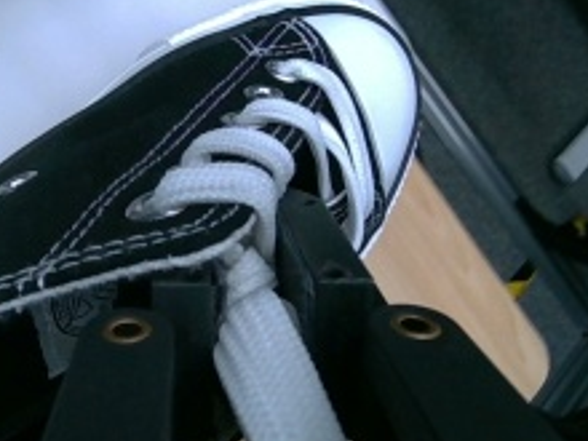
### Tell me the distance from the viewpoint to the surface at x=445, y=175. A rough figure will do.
Maybe 144 cm.

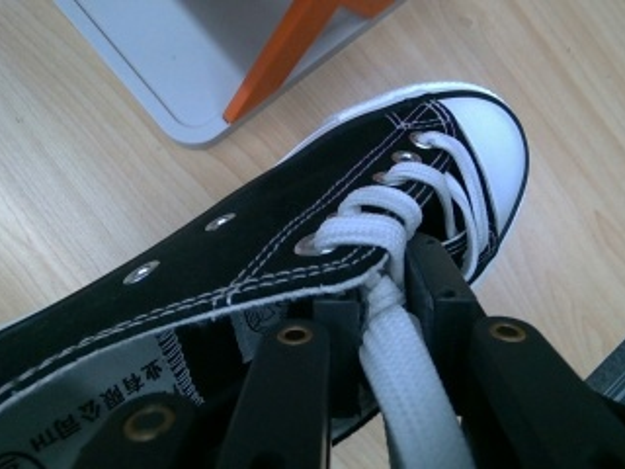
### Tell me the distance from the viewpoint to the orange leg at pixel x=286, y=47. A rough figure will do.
Maybe 20 cm.

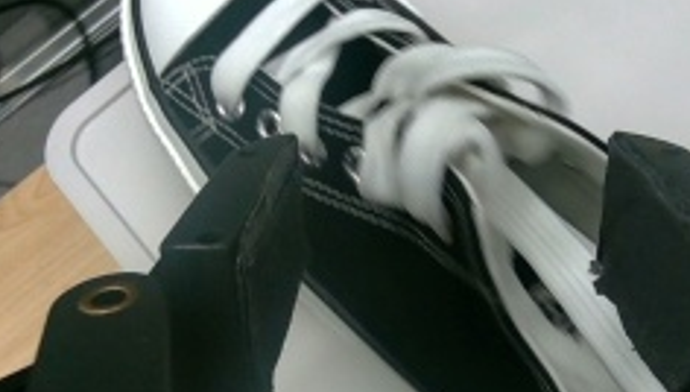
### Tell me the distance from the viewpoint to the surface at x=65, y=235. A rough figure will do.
Maybe 43 cm.

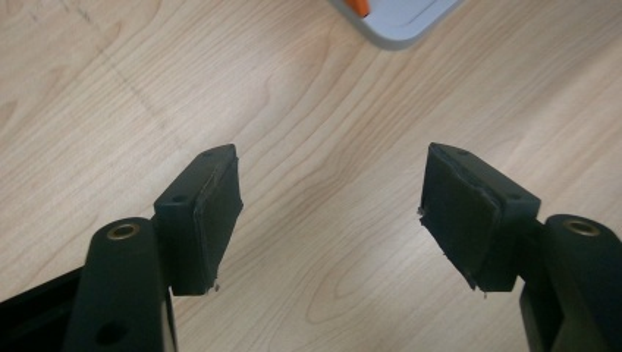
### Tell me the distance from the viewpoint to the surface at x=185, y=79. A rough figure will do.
Maybe 20 cm.

